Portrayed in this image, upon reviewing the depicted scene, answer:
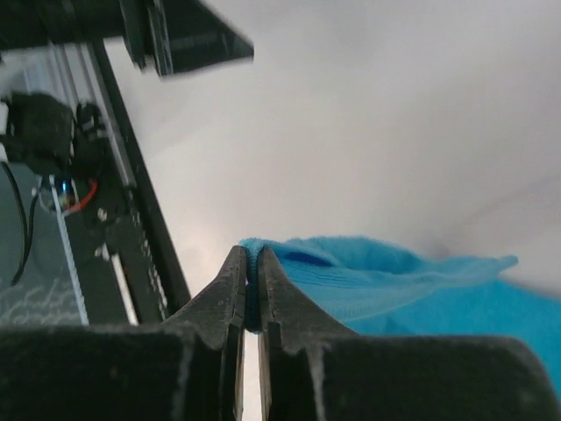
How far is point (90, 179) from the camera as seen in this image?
52.5 cm

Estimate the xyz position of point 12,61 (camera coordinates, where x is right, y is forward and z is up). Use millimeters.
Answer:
(-475, 636, 264)

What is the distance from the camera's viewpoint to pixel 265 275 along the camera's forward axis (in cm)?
10.9

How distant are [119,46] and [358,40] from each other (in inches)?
14.69

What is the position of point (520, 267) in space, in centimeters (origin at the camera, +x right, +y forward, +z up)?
(23.6, 38.5, -5.6)

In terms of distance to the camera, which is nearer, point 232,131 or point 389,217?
point 389,217

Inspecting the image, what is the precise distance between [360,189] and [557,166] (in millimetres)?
193

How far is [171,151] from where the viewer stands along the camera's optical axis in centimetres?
52.0

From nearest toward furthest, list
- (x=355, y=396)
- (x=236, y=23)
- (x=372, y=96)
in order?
(x=355, y=396) < (x=372, y=96) < (x=236, y=23)

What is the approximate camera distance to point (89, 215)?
526mm

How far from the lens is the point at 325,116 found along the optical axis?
47.1cm

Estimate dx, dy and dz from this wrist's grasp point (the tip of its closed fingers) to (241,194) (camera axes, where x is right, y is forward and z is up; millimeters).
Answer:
(-39, 330, 38)

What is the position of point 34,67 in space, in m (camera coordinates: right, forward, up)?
(-0.423, 0.620, 0.245)

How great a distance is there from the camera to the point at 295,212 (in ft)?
1.496

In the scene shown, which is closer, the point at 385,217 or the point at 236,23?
the point at 385,217

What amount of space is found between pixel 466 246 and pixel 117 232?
1.425 feet

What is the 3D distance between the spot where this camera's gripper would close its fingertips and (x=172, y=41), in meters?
0.210

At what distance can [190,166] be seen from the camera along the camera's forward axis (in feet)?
1.664

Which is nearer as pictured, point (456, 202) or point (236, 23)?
point (456, 202)

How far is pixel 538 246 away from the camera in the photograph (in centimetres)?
38.4

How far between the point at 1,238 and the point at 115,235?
218 millimetres

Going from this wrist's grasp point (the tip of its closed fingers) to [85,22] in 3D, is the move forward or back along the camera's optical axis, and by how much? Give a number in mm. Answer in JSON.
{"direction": "forward", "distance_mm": 116}

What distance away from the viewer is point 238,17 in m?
0.536

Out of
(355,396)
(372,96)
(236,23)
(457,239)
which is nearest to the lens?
(355,396)

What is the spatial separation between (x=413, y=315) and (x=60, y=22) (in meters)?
0.398

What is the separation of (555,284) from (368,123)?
24.9 centimetres

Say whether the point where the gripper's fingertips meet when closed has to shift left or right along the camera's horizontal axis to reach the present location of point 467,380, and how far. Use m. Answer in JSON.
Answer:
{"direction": "right", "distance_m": 0.027}
